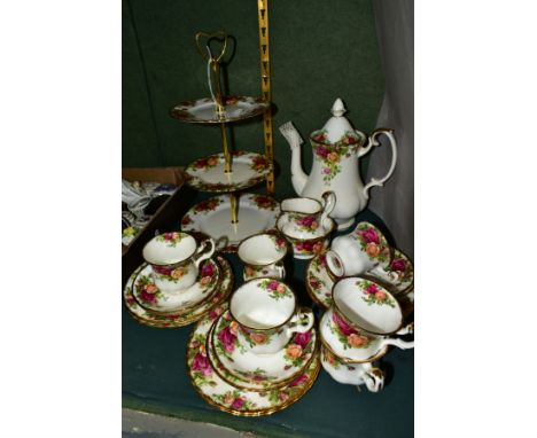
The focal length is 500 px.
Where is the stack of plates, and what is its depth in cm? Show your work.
Pixel: (248, 368)
Edges: (187, 356), (313, 382)
Apparent size = √((313 − 187)² + (382 − 356)²) = 129 px
Actual size ≈ 16.0 cm
Depth = focal length × actual size ÷ apparent size = 500 × 16.0 ÷ 129 = 62.0 cm
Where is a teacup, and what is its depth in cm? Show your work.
Pixel: (363, 321)
Edges: (332, 292), (404, 349)
Apparent size = √((404 − 332)² + (349 − 292)²) = 92 px
Actual size ≈ 11.2 cm
Depth = focal length × actual size ÷ apparent size = 500 × 11.2 ÷ 92 = 60.9 cm
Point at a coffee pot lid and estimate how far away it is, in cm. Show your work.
Pixel: (337, 123)
Edges: (334, 142), (340, 99)
Apparent size = √((340 − 334)² + (142 − 99)²) = 43 px
Actual size ≈ 7.2 cm
Depth = focal length × actual size ÷ apparent size = 500 × 7.2 ÷ 43 = 83.7 cm
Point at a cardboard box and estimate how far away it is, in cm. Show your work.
Pixel: (160, 216)
Edges: (123, 284), (174, 167)
Apparent size = √((174 − 123)² + (284 − 167)²) = 128 px
Actual size ≈ 24.1 cm
Depth = focal length × actual size ÷ apparent size = 500 × 24.1 ÷ 128 = 94.1 cm
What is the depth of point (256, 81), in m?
0.93
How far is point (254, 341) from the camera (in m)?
0.61
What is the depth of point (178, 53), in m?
0.92
